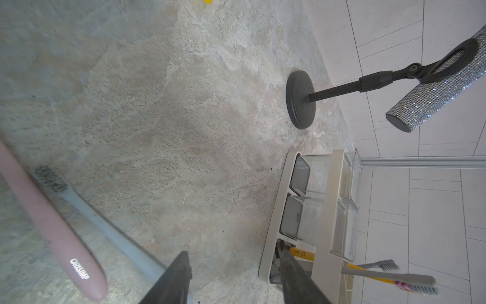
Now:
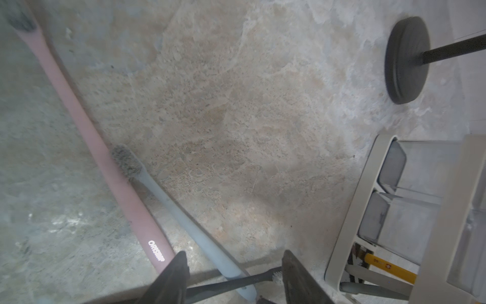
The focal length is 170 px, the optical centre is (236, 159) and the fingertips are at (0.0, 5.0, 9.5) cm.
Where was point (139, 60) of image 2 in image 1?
[64, 91]
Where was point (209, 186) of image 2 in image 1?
[139, 201]
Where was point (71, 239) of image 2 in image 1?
out of view
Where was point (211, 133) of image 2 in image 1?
[140, 154]
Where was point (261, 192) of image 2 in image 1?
[192, 203]
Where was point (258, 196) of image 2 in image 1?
[190, 206]
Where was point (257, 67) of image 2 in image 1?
[181, 100]
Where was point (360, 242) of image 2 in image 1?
[283, 238]
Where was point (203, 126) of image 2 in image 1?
[132, 148]
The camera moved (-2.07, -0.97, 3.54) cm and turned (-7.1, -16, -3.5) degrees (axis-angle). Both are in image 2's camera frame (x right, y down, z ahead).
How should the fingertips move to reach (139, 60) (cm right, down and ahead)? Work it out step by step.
Match in image 1: (64, 91)
Lens distortion: small, but non-square pixels can throw off triangulation
Depth by eye ~ 10.7 cm
Right of the camera ~ -6.1 cm
Down from the camera ~ -5.9 cm
From the fingertips = (right, down, depth) - fingertips = (-6.1, -5.9, 10.7) - (0.0, 5.0, 9.5) = (-6.1, -10.9, 1.2) cm
Is that point where the fingertips would close? no
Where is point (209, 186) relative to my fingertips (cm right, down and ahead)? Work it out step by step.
Match in image 1: (139, 201)
Lens distortion: small
With the camera's turn undone = (139, 201) rotated by (7.1, 16, 3.5) degrees = (194, 172)
Disparity in x = 194 - 209 = -15 px
Pixels from centre = 194 - 236 = -42 px
Depth = (focal length * move right - pixels from centre * move ahead) / disparity = (170 * (-2.07) - (-42) * 3.54) / (-15) = (-351.9 - (-148.68)) / (-15) = -203.22 / (-15) = 13.5 cm
Right of the camera ~ -2.1 cm
Down from the camera ~ 2.0 cm
From the fingertips = (right, down, depth) - fingertips = (-2.1, 2.0, 13.5) - (0.0, 5.0, 9.5) = (-2.1, -3.0, 4.0) cm
Is that point where the fingertips would close? no
